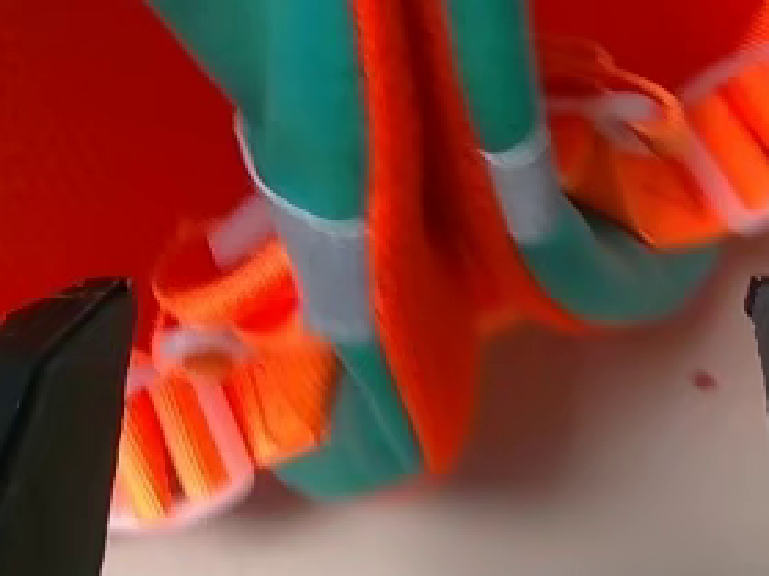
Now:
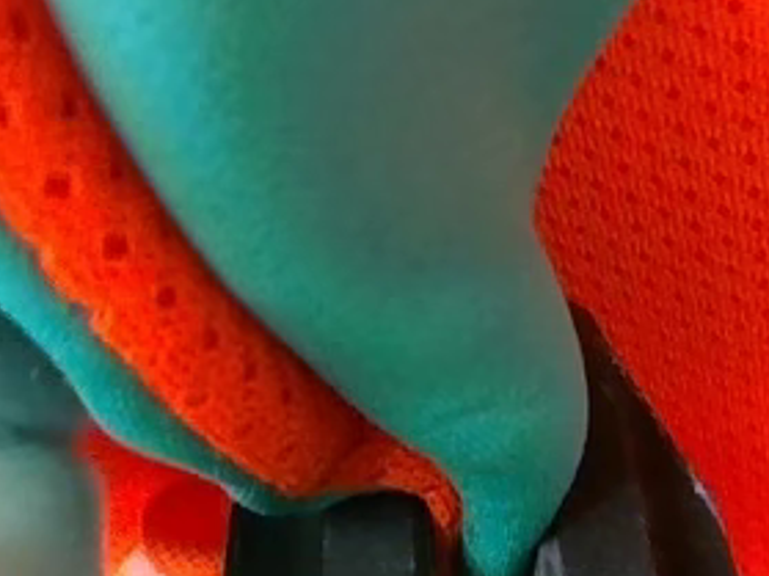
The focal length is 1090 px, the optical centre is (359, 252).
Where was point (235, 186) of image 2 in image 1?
out of view
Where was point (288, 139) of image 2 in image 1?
out of view
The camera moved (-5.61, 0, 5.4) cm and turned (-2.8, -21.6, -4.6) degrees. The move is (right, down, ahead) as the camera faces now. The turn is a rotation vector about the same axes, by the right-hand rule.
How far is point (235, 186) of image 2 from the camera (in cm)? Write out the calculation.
In image 1: out of view, so can't triangulate
Estimated depth ≈ 6.9 cm
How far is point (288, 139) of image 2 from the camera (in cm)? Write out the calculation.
In image 1: out of view, so can't triangulate
Estimated depth ≈ 6.7 cm
